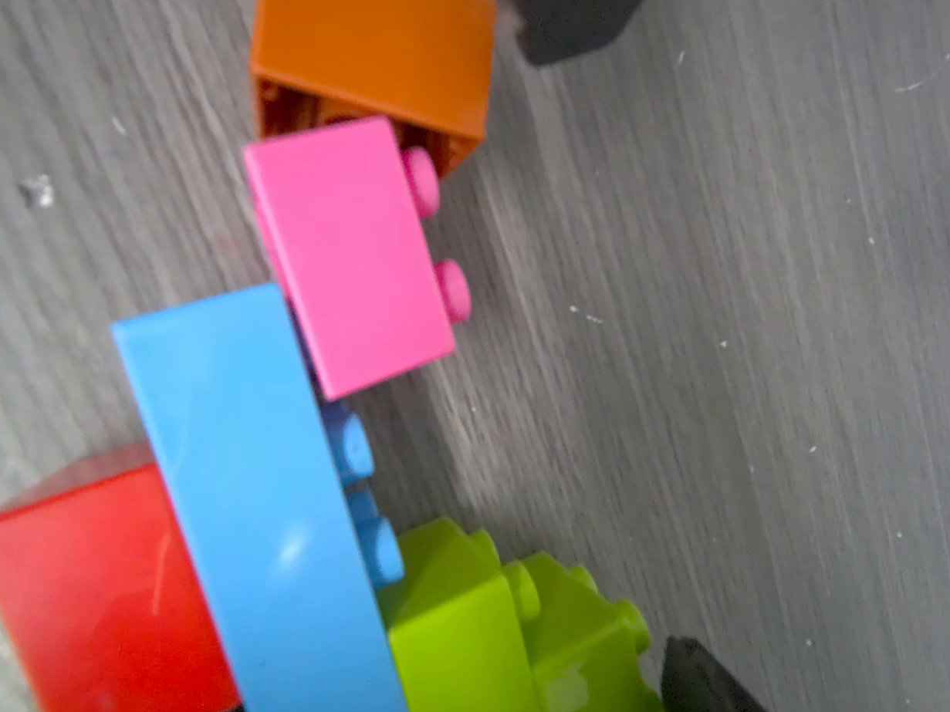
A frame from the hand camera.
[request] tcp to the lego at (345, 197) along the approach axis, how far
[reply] 0.9 cm
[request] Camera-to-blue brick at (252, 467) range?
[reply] 6.6 cm
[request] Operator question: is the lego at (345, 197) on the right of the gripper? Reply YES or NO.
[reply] NO
